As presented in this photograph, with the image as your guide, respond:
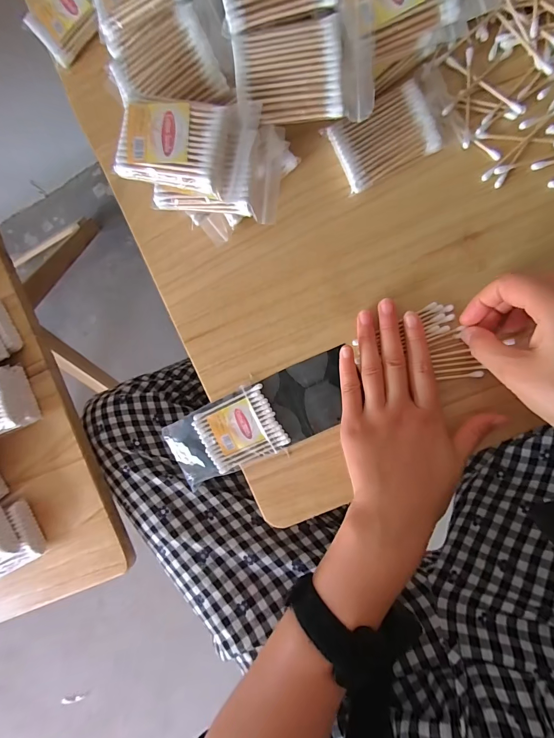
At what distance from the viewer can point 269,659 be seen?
23.5 cm

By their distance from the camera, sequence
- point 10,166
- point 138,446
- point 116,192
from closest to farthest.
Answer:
point 116,192
point 138,446
point 10,166

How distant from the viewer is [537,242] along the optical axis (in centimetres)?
27.2

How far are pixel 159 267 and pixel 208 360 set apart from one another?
96 mm

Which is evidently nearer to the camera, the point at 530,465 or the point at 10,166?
the point at 530,465

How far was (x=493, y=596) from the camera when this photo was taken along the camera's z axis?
0.284 metres

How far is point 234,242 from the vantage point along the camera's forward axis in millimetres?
304

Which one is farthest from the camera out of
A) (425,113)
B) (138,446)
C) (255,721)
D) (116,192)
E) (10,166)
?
(10,166)

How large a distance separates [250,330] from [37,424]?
236 mm

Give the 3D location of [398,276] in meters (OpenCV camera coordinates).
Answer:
(0.098, -0.075, 0.286)

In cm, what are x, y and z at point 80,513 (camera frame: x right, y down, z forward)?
(-19.6, 14.4, 35.1)

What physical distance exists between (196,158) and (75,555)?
377mm

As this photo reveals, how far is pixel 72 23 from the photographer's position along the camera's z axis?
12.11 inches

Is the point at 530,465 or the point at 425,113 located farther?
the point at 530,465

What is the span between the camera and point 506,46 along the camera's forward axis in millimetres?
266

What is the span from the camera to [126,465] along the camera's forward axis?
351mm

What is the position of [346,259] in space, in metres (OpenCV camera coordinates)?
(0.057, -0.091, 0.291)

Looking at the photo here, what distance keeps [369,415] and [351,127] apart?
22.2cm

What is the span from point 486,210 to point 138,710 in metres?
1.371

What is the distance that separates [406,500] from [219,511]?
0.181 m

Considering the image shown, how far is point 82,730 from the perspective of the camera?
39.41 inches

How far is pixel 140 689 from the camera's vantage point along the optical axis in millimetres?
961

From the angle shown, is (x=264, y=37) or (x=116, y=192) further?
(x=116, y=192)
